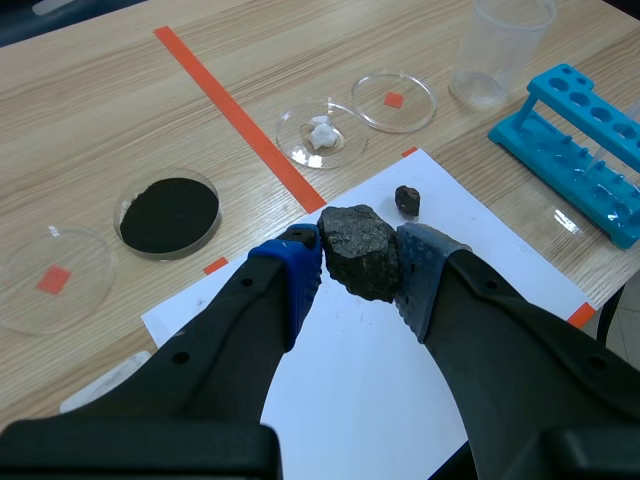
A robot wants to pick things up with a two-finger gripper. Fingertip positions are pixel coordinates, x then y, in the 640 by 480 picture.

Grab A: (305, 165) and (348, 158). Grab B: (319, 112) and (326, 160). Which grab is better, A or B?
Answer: B

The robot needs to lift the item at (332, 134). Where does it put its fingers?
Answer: [[315, 160], [329, 113]]

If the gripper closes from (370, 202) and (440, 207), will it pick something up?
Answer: Yes

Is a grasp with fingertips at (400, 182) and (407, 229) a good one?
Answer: Yes

